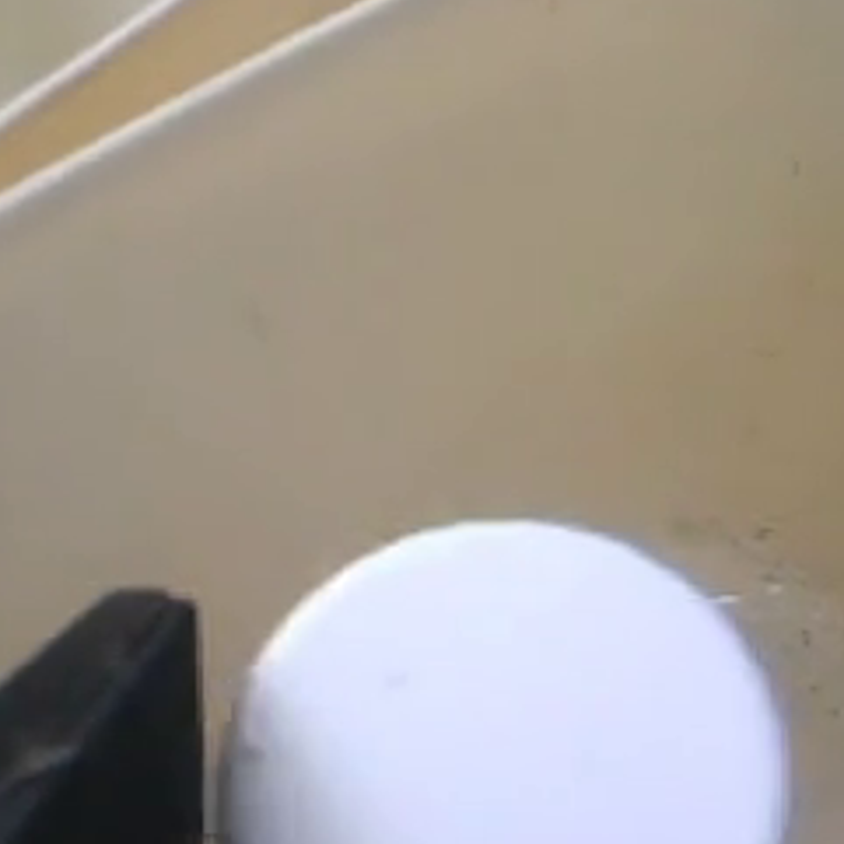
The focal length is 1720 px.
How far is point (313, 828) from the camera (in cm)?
11.7
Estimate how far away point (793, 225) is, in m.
0.261
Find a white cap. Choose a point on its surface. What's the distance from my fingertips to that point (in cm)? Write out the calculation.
Where the fingertips would meet: at (611, 713), depth ~ 12.0 cm
White cap: at (502, 803), depth ~ 11.9 cm
Forward = object depth - fingertip depth = 11.9 - 12.0 = -0.1 cm
Right of the fingertips ~ -0.7 cm
Down from the fingertips ~ 0.6 cm
Distance = sqrt(forward**2 + right**2 + down**2) = sqrt((-0.1)**2 + (-0.7)**2 + 0.6**2) = 0.9 cm
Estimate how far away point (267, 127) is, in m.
0.197
